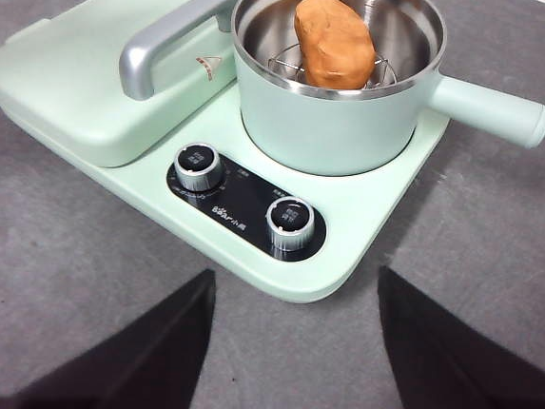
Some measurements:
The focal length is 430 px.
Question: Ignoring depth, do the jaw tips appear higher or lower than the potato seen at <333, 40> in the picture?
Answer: lower

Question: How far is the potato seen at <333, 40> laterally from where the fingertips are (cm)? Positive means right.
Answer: 2.8

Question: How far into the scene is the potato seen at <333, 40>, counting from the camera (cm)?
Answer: 31.4

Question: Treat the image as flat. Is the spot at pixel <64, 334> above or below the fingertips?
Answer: below

